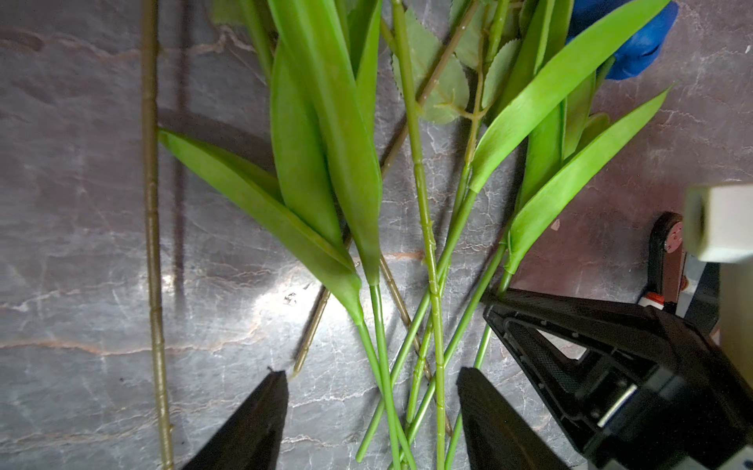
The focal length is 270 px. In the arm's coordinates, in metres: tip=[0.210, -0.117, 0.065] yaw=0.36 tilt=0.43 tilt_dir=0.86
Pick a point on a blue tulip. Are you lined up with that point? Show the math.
Blue tulip: pixel (639, 51)
Going straight down, the gripper lands at: (335, 303)
Error right in the picture ≈ 0.167 m
Error up in the picture ≈ 0.126 m
Picture right, in the arm's axes = (cos(yaw), sin(yaw)) = (cos(0.36), sin(0.36)) = (0.936, 0.352)
Picture up, in the arm's axes = (-sin(yaw), cos(yaw)) = (-0.352, 0.936)
Move = error right × picture right + error up × picture up = 0.167 × (0.936, 0.352) + 0.126 × (-0.352, 0.936) = (0.112, 0.177) m
Target = tip + move = (0.210, -0.117) + (0.112, 0.177) = (0.322, 0.060) m
Distance to move = √(0.112² + 0.177²) = 0.209 m
Lined up (within 0.02 m)? 0.209 ≥ 0.02, so no
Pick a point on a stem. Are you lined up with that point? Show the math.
Stem: pixel (260, 38)
Going straight down, the gripper lands at: (335, 303)
Error right in the picture ≈ -0.027 m
Error up in the picture ≈ 0.108 m
Picture right, in the arm's axes = (cos(yaw), sin(yaw)) = (cos(0.36), sin(0.36)) = (0.936, 0.352)
Picture up, in the arm's axes = (-sin(yaw), cos(yaw)) = (-0.352, 0.936)
Move = error right × picture right + error up × picture up = -0.027 × (0.936, 0.352) + 0.108 × (-0.352, 0.936) = (-0.063, 0.092) m
Target = tip + move = (0.210, -0.117) + (-0.063, 0.092) = (0.147, -0.025) m
Distance to move = √((-0.063)² + 0.092²) = 0.112 m
Lined up (within 0.02 m)? 0.112 ≥ 0.02, so no
